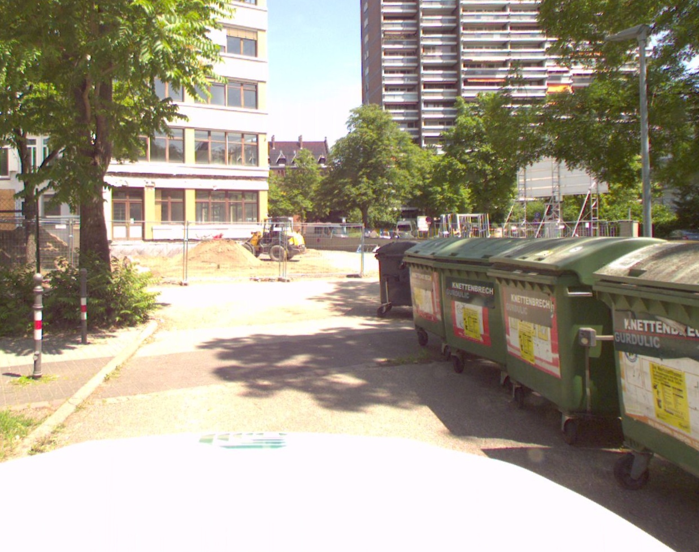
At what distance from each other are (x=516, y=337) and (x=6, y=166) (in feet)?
160

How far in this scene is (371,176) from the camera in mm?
50771

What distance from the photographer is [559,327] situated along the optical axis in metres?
4.35

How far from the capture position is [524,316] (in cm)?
477

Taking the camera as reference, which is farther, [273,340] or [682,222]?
[682,222]

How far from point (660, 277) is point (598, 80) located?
39.3 feet

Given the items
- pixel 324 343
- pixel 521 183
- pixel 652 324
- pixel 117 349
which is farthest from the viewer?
pixel 521 183

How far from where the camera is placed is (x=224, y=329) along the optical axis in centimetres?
889

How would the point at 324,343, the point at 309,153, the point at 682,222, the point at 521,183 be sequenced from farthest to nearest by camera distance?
the point at 309,153 > the point at 682,222 > the point at 521,183 > the point at 324,343

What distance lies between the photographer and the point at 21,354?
6.19 m

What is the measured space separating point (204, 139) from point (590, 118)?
30.1 meters

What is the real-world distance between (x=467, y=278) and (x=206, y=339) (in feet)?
13.1

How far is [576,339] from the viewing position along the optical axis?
14.1ft

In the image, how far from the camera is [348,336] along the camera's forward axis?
8.52 metres

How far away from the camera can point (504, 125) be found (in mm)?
14839

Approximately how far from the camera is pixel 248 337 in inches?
326

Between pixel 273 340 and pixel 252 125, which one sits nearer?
pixel 273 340

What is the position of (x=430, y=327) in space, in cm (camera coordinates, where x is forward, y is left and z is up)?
(739, -92, -63)

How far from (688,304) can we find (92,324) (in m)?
7.49

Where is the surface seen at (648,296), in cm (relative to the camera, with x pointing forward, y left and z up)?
(333, -152, -9)

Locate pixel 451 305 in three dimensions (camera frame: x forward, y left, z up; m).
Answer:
(6.32, -1.00, -0.30)

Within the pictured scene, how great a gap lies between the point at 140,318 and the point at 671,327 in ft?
24.1
